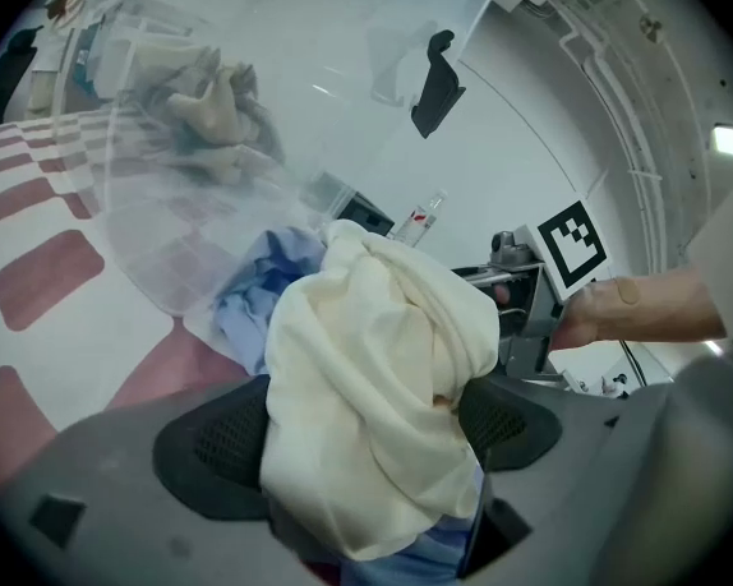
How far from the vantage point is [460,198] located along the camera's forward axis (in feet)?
4.504

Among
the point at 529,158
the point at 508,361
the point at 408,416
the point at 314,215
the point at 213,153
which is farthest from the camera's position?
the point at 529,158

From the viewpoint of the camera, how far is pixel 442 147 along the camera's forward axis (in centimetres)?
118.8

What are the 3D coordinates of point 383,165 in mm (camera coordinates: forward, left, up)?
(1298, -132, 980)

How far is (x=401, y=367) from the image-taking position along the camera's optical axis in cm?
9.4

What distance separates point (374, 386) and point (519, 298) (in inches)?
6.01

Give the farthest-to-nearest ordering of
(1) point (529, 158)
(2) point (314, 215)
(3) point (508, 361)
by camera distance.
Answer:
(1) point (529, 158), (2) point (314, 215), (3) point (508, 361)

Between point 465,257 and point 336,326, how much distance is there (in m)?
1.813

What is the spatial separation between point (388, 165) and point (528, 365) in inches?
61.33

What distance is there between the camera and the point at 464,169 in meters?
1.251

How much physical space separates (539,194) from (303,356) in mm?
2155

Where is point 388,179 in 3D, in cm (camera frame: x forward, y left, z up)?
(135.3, -17.4, 88.7)

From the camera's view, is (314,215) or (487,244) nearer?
(314,215)

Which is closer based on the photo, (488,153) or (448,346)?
(448,346)

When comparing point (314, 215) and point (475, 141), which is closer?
point (314, 215)

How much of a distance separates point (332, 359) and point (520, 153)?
2029 mm

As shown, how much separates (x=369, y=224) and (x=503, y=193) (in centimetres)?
155.9

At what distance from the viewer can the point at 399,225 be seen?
60.58 inches

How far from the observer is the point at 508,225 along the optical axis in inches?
56.08

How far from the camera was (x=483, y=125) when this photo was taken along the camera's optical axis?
1.053 metres

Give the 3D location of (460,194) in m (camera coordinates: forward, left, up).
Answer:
(1.359, -0.764, 0.794)

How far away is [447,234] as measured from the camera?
1.536m

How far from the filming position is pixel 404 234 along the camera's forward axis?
1.788 feet
